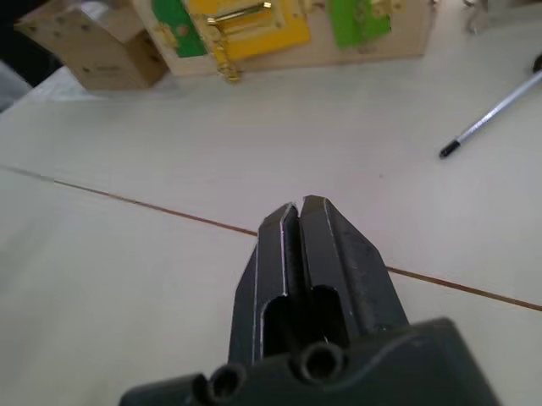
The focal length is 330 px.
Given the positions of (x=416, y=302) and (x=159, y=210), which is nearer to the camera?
(x=416, y=302)

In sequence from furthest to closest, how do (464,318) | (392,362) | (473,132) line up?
1. (473,132)
2. (464,318)
3. (392,362)

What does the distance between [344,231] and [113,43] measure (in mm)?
440

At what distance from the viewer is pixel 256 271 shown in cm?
7.1

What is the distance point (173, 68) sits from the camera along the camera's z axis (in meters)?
0.423

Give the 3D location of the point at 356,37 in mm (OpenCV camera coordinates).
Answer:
(74, -147, 295)

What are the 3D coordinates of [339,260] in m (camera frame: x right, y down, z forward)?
(0.013, 0.012, 0.065)

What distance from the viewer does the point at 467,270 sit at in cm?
16.4

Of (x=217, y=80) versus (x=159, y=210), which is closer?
(x=159, y=210)

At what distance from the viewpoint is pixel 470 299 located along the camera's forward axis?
0.508 feet

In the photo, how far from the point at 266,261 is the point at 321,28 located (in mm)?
298

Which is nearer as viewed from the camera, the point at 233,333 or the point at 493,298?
the point at 233,333

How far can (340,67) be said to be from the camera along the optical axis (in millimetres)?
320

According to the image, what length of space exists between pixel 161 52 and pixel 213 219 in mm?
269

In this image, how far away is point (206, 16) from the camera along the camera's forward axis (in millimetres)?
323

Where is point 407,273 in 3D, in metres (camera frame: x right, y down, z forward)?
(0.069, 0.037, 0.170)

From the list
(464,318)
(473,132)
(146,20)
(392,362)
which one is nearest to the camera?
(392,362)

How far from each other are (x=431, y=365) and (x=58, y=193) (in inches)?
16.16

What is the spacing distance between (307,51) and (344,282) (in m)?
0.314

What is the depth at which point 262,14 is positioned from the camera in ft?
1.031

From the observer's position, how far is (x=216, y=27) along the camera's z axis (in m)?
0.329

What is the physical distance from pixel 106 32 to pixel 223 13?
17.3cm

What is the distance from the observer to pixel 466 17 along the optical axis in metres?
0.313
